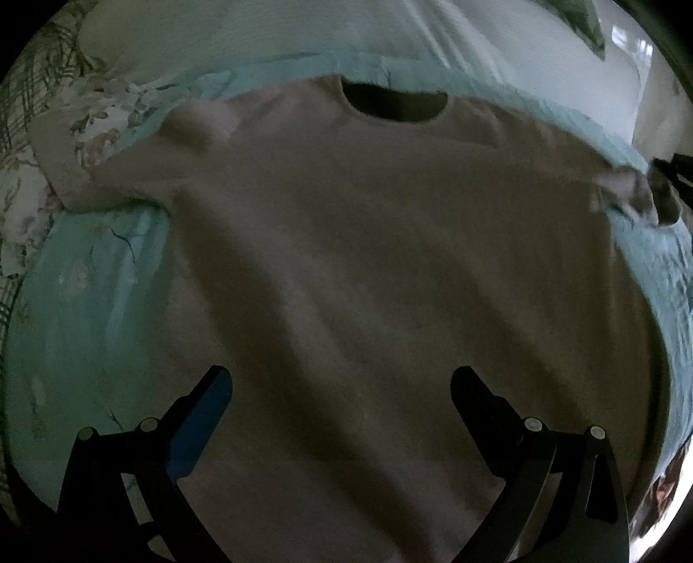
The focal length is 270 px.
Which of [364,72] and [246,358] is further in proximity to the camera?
[364,72]

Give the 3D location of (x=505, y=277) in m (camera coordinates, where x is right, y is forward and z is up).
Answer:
(0.128, 0.182, 0.011)

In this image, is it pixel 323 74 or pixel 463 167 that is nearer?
pixel 463 167

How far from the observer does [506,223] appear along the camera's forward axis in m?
0.205

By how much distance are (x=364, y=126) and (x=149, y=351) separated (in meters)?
0.302

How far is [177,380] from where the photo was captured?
0.497 feet

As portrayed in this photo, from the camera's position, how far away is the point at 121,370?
0.501 feet

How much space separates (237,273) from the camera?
175mm

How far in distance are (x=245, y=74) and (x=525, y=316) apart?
0.529 metres

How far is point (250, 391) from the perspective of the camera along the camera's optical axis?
145 mm

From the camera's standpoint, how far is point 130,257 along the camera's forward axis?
0.201m

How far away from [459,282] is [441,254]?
0.082 feet

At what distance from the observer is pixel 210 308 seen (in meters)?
0.168

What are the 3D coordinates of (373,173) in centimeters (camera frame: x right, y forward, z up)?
(2.8, 21.7, 10.2)

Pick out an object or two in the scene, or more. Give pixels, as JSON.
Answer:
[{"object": "light turquoise floral bedsheet", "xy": [87, 312]}, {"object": "white ribbed pillow", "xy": [269, 30]}, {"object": "flower-print cloth", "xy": [103, 116]}]

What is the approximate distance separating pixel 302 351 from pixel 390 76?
0.435m

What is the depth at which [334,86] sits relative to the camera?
0.277 metres

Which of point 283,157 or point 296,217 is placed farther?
point 283,157
